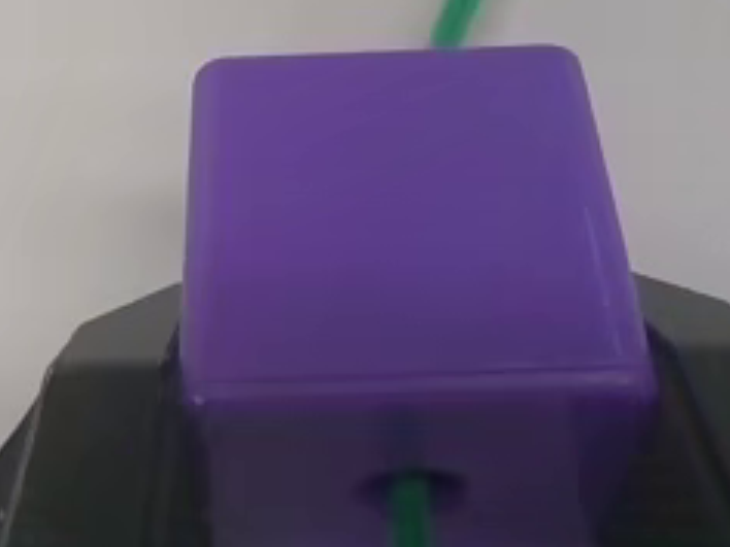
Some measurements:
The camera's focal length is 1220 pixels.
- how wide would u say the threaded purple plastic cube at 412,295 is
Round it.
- around 3 cm
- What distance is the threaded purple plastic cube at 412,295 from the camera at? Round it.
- around 8 cm
